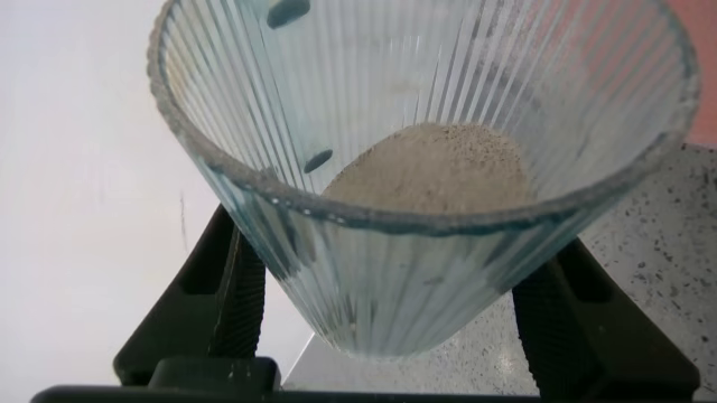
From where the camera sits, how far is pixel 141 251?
0.357 meters

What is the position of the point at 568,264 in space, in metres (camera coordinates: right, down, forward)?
(0.052, 0.016, 0.087)

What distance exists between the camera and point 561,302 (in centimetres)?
7.8

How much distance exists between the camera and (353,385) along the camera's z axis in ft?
1.913

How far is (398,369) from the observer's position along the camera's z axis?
1.457ft

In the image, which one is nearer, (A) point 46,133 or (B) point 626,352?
(B) point 626,352

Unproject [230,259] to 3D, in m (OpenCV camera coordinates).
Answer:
(-0.029, 0.014, 0.086)

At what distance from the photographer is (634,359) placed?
0.066 metres

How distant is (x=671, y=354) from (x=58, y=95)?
0.361 m

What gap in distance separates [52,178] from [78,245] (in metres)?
0.070

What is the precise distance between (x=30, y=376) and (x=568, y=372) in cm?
56.4

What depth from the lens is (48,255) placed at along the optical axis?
0.330 m

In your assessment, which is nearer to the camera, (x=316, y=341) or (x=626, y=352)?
(x=626, y=352)

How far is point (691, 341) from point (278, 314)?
553mm

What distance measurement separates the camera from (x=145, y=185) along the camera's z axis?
0.316 m

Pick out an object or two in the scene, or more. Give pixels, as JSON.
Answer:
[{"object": "ribbed pale-blue cup", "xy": [426, 279]}]

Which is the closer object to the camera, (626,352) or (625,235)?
(626,352)

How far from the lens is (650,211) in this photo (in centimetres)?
18.4
